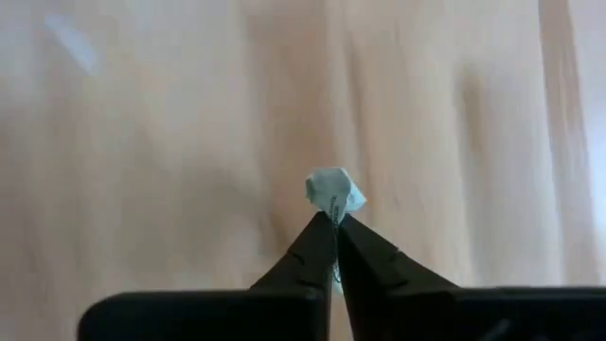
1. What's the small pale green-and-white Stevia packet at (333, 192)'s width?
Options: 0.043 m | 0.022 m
0.022 m
